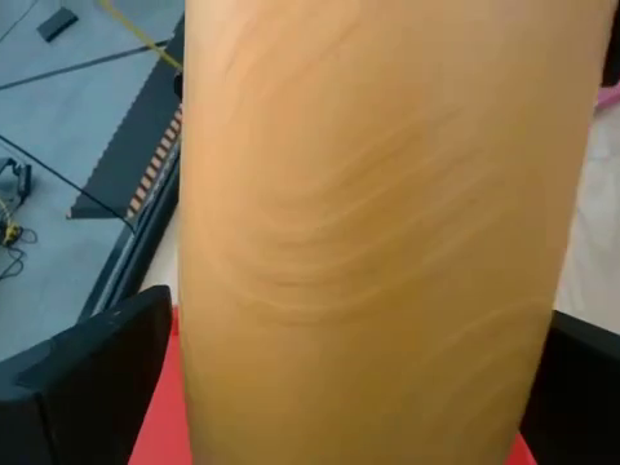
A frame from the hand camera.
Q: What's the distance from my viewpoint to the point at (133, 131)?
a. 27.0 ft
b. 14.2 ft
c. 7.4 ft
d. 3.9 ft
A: c.
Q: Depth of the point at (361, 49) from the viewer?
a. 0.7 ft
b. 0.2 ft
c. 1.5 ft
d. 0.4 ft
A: b.
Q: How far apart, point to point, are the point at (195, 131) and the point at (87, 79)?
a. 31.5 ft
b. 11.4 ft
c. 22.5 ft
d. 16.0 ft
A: b.
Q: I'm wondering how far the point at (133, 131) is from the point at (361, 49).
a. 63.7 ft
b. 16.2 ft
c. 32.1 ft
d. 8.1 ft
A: d.
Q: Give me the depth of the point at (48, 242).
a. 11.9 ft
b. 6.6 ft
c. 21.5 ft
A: b.
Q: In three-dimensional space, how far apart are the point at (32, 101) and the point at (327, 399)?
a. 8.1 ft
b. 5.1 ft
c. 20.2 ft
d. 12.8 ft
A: d.
